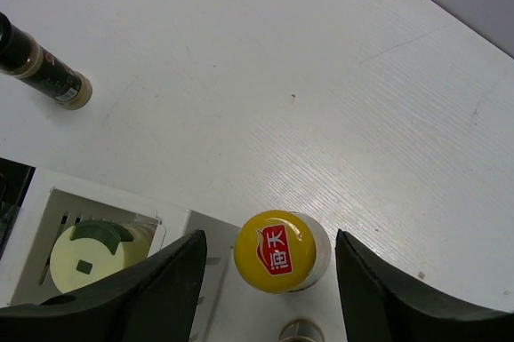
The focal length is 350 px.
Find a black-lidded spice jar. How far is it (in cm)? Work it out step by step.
Location: (24, 59)
Opposite edges: (24, 82), (48, 51)
Apparent size = √((48 − 24)² + (82 − 51)²) = 39 px
True size ≈ 3.5 cm
Distance from the camera = focal length × true size ÷ apparent size = 350 × 3.5 ÷ 39 = 31.4 cm
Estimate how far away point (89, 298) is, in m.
0.077
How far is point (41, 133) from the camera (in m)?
0.363
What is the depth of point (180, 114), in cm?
35.3
